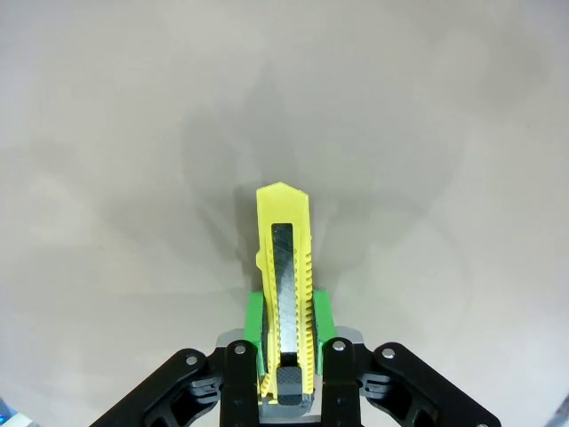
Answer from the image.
Between the spot at (312,164) and the utility knife at pixel (285,253), how far is it? Report lengths in mm.

42

Now find how far the spot at (224,230) is from the spot at (245,287). Report lengths in mm.

31

What's nearer the camera in this picture, the spot at (277,103) or the spot at (245,287)?

spot at (277,103)

How much distance separates the camera from the utility knife at pixel (285,253)? Report lengths in mm.

143

Depth reading at the spot at (244,163)? Report lengths in mm.

144

What's the 3D distance the spot at (410,235) to the spot at (244,163)? Report lengths in mm.

90

